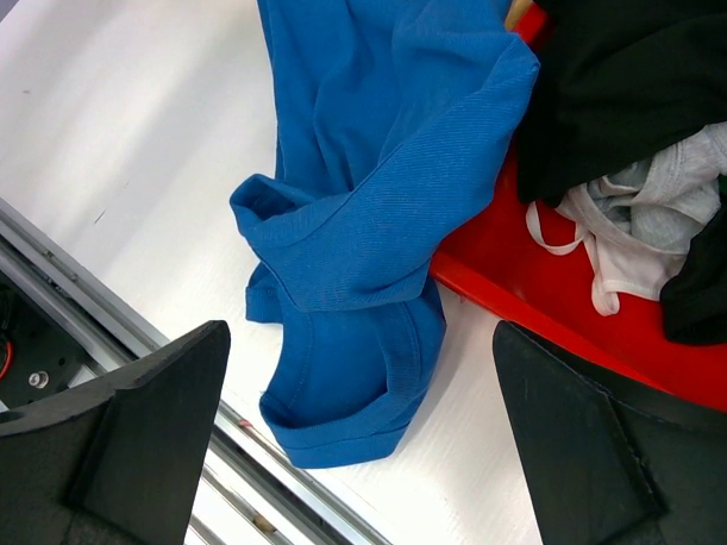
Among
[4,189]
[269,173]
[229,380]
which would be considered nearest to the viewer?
[229,380]

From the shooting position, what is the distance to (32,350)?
0.378 metres

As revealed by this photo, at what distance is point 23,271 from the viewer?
16.21 inches

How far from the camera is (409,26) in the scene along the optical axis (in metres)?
0.300

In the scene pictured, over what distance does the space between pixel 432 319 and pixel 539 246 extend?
0.308ft

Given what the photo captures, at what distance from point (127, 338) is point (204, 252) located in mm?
93

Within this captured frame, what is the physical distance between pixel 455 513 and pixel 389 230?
185 millimetres

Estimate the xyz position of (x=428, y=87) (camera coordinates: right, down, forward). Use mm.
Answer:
(42, -119, 300)

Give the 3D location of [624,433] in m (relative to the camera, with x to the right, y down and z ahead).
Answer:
(0.043, 0.027, 0.076)

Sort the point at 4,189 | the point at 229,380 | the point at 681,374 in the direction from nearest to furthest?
the point at 681,374
the point at 229,380
the point at 4,189

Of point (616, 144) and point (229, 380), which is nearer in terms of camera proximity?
point (616, 144)

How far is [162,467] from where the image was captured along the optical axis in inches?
3.99

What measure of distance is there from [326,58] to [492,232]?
0.616 ft

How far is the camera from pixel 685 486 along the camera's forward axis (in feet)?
0.202

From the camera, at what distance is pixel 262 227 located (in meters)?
0.304

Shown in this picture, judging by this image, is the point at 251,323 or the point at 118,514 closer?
the point at 118,514

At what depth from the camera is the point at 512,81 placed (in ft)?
0.719

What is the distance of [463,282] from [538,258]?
9.2 cm

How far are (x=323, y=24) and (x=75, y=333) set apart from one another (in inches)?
12.48

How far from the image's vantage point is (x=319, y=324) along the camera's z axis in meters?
0.320

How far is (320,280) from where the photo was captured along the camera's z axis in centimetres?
25.5

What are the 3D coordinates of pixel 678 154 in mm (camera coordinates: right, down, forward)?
(158, -59, 231)

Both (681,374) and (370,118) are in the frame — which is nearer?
(681,374)
